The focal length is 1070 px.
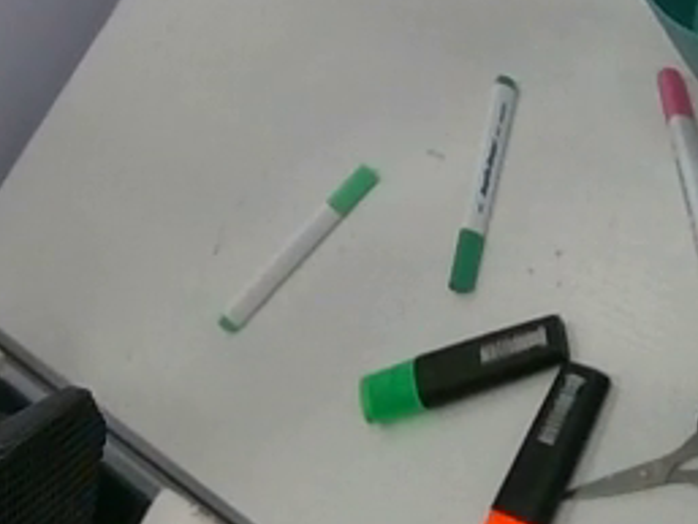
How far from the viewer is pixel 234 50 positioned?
0.732 m

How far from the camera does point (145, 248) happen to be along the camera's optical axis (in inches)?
27.30

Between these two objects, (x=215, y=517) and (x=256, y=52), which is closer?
(x=215, y=517)

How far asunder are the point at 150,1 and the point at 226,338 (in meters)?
0.331

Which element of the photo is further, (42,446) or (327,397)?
(327,397)

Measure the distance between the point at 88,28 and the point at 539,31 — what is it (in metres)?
0.457

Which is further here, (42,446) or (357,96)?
(357,96)

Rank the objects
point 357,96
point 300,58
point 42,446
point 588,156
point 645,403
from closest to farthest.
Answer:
point 42,446, point 645,403, point 588,156, point 357,96, point 300,58

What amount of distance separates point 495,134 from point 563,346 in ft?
0.436

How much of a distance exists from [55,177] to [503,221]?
392 millimetres

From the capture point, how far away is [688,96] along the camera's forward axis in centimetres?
49.9

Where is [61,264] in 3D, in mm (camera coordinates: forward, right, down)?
(740, -194, 2)

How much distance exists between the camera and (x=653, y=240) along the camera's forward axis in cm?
47.7

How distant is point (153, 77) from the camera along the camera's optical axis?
30.55 inches

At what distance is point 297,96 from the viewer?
26.46 inches

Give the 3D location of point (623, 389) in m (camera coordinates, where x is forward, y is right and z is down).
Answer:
(0.454, 0.118, 0.055)

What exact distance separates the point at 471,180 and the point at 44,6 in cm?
46.4

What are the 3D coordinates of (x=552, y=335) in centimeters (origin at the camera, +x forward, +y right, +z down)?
(47.4, 9.1, 3.3)

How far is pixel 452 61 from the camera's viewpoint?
0.605 metres

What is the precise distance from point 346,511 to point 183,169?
0.286m

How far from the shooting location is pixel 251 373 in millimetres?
590

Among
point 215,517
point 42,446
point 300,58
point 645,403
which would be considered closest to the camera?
point 42,446

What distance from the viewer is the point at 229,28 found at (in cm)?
74.8
